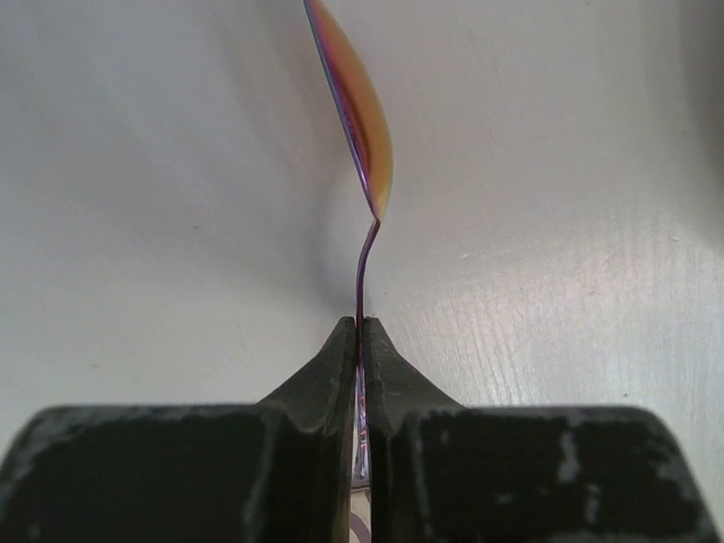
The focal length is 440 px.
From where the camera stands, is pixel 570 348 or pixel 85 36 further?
pixel 570 348

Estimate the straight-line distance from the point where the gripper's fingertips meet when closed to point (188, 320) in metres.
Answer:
0.06

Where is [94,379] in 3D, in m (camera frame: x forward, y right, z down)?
(0.176, -0.109, 0.043)

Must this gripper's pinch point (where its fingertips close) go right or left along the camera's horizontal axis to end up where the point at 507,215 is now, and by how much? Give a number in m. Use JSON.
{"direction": "right", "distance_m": 0.045}

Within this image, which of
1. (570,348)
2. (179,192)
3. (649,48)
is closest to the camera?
(649,48)

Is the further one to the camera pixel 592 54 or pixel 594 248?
pixel 594 248

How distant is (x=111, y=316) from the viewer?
15.9 cm

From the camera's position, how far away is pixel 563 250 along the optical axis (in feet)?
0.46

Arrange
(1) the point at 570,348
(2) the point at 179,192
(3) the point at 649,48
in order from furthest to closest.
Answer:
(1) the point at 570,348
(2) the point at 179,192
(3) the point at 649,48

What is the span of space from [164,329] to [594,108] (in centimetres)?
15.7

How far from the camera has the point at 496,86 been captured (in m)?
0.12

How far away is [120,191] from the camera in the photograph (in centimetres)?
13.4

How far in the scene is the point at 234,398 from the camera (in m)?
0.18

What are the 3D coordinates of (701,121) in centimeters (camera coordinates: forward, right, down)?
(11.8, 9.1, -4.1)

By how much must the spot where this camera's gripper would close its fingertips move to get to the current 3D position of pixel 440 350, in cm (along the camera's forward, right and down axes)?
(1.3, 3.0, 1.0)

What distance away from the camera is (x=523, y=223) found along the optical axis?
13.5cm

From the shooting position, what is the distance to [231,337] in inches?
6.38

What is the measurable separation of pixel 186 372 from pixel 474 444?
0.16 m

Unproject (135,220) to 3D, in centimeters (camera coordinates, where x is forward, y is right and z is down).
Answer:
(13.9, -7.3, -1.7)

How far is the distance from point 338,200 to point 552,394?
0.374 ft

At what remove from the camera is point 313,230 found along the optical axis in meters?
0.14

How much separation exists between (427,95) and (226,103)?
2.15 inches

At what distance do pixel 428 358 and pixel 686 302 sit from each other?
0.295 ft

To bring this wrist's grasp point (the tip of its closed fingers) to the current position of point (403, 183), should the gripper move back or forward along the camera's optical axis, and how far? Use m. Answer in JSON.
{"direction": "back", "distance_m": 0.019}

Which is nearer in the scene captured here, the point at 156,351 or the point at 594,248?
the point at 594,248

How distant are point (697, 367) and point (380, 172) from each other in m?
0.14

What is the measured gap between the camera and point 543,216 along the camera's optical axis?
0.13 m
